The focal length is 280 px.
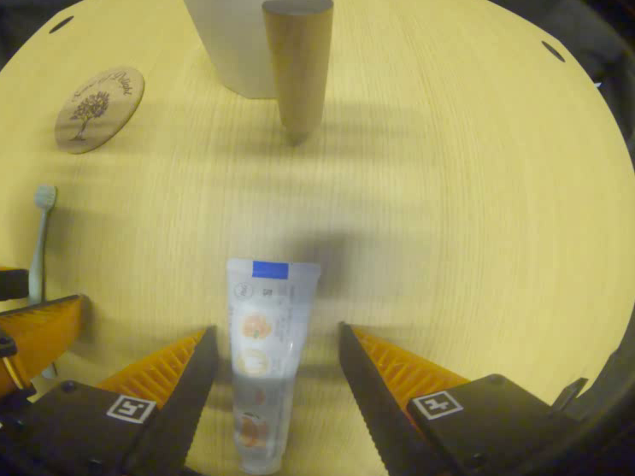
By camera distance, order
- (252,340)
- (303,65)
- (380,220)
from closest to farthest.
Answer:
(303,65) → (252,340) → (380,220)

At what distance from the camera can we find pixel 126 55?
14.4cm

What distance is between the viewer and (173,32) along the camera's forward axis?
0.149 m

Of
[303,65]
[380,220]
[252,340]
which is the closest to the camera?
[303,65]

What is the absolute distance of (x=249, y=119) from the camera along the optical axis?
0.148m

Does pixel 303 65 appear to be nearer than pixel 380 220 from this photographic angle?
Yes

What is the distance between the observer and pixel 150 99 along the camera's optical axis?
144 millimetres

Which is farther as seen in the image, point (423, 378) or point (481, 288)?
point (481, 288)

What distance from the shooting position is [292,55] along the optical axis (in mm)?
75

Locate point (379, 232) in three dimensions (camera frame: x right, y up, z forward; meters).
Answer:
(0.034, 0.003, 0.148)

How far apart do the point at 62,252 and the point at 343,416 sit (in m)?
0.228

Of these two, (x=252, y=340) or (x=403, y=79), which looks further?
(x=403, y=79)

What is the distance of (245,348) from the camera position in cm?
12.0

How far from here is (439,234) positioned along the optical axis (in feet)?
0.493

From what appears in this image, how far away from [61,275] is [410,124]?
26.6 centimetres

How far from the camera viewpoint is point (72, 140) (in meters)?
0.134

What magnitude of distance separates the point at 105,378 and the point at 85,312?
0.058m

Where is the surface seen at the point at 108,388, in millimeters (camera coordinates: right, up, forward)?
(-75, -67, 65)

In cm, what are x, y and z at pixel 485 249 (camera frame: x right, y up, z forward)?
(10.8, -0.9, 15.2)

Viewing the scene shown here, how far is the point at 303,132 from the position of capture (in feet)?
0.454

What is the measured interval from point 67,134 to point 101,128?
4.1cm

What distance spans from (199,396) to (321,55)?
0.539 ft

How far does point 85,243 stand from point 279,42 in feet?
0.570
